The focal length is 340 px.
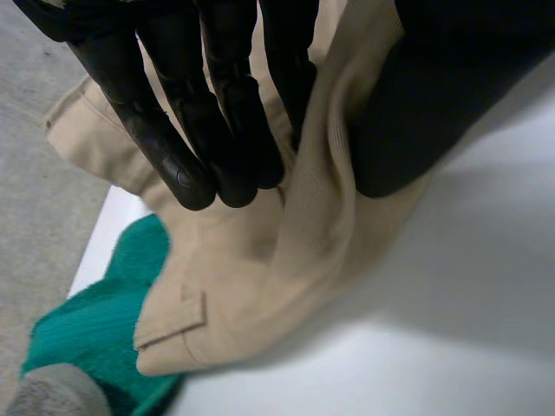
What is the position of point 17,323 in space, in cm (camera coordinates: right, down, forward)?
(-36.2, 15.7, 46.9)

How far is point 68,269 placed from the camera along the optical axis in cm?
51.2

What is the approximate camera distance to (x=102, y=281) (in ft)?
0.874

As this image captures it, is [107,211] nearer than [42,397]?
No

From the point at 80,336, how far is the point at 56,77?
46.8 centimetres

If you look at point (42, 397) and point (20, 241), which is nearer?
point (42, 397)

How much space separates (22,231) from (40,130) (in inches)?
5.99

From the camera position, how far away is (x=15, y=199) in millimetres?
476

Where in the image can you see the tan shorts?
(261, 287)

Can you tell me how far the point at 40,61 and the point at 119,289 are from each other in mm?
453

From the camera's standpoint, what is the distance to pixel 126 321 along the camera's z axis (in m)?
0.226

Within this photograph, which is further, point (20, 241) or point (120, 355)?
point (20, 241)

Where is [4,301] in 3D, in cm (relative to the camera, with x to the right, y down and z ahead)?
(-37.4, 12.4, 46.1)

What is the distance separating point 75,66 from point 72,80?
0.025 meters

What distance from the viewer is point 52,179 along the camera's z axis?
50.8 cm

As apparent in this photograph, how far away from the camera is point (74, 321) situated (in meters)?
0.228

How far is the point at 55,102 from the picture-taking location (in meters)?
0.518

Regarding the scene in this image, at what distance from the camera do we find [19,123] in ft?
1.598
